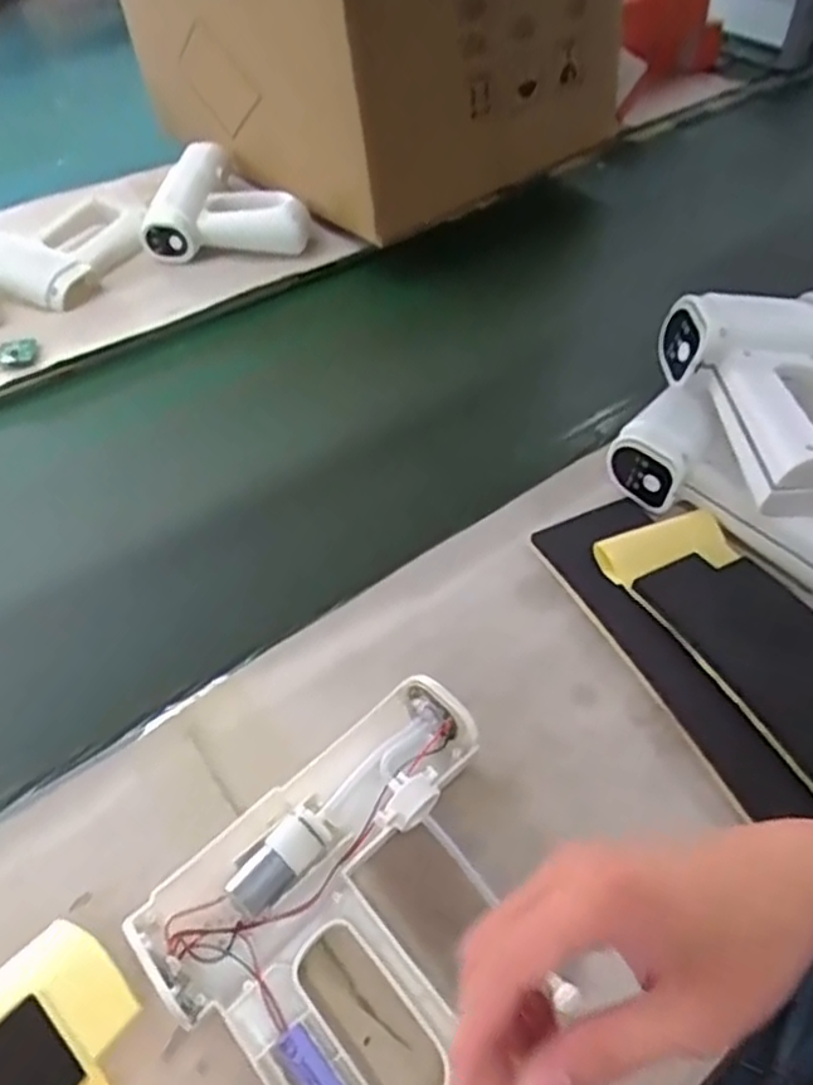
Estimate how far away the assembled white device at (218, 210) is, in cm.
93.4
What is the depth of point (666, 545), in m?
0.57
